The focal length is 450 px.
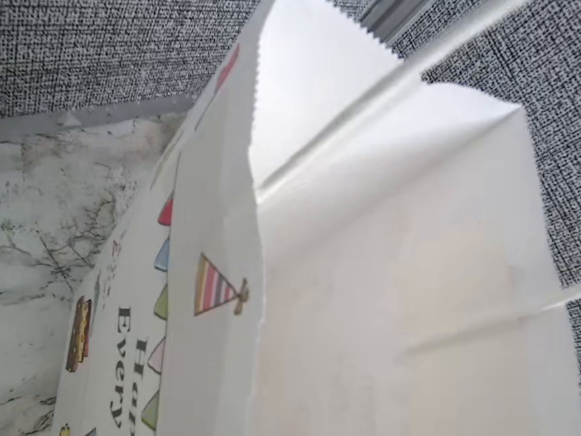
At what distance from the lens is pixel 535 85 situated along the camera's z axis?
539 millimetres

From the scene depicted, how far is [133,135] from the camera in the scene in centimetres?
39.9

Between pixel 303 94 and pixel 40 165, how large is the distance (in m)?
0.29

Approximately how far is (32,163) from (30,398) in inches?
6.68

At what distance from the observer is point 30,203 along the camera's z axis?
1.020ft

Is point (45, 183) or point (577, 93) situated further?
point (577, 93)

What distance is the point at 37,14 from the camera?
30.0cm

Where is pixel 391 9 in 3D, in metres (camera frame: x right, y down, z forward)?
(0.105, -0.217, 0.585)

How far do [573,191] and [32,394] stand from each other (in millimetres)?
543

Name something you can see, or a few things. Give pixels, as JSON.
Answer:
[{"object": "printed wall", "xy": [376, 368]}]

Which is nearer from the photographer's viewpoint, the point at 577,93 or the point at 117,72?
the point at 117,72

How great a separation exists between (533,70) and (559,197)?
0.12 metres

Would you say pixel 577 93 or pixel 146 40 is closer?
pixel 146 40

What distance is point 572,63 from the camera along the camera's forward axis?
51.9cm

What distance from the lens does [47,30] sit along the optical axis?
31.4cm

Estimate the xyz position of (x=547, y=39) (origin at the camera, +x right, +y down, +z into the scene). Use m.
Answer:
(0.238, -0.156, 0.527)

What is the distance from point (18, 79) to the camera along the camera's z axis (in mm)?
326

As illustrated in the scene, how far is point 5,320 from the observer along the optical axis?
26.5 cm
